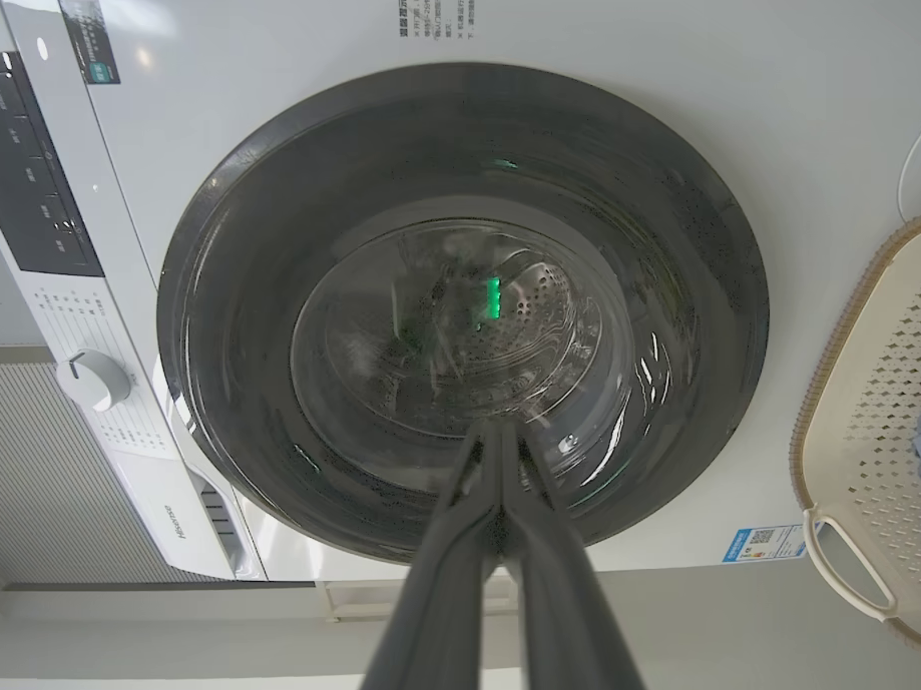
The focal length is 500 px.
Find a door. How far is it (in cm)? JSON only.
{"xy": [267, 293], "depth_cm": 36.3}
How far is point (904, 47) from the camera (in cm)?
30.5
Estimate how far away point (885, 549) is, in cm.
39.0
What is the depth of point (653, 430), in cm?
44.1
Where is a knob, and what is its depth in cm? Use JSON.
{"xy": [92, 377], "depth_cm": 40.8}
